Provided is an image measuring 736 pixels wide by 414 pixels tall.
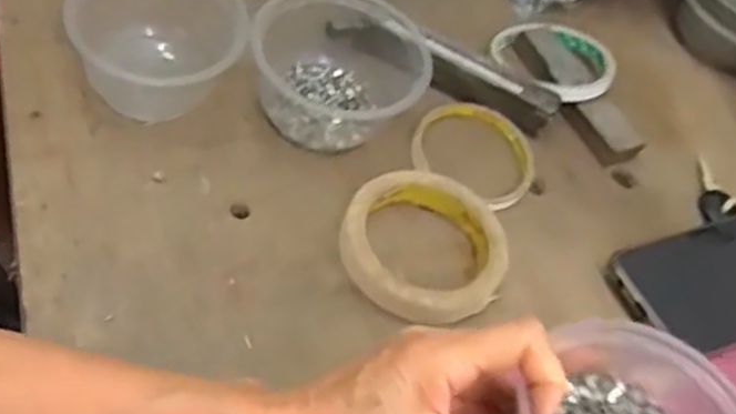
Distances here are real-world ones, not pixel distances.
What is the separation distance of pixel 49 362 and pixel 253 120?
26.9 cm

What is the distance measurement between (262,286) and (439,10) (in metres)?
0.339

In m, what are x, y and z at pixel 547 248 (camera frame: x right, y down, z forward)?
(0.111, 0.026, 0.579)

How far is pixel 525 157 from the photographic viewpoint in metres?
0.611

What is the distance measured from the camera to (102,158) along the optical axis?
51.7 centimetres

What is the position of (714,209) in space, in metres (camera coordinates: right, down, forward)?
(0.227, 0.001, 0.629)

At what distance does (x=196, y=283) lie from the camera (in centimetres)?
48.7

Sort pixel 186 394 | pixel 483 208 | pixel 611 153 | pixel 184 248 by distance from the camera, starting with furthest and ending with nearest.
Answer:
pixel 611 153 > pixel 483 208 > pixel 184 248 > pixel 186 394

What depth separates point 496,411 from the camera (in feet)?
1.374

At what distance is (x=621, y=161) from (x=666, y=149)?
0.044 m

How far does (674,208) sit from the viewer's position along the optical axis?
629 mm

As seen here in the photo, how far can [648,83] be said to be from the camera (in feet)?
2.296

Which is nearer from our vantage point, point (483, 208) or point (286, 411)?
point (286, 411)

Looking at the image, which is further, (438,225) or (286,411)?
(438,225)

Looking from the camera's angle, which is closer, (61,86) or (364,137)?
(61,86)

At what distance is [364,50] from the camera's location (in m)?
0.624

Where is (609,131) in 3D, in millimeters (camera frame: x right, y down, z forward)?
(163, -53, 635)

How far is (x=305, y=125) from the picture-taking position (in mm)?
572

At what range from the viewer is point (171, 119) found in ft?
1.805

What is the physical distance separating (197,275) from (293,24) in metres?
0.206

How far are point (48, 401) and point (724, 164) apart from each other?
1.678ft

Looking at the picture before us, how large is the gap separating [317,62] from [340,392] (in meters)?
0.295

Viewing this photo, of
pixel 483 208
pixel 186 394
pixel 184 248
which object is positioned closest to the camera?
pixel 186 394
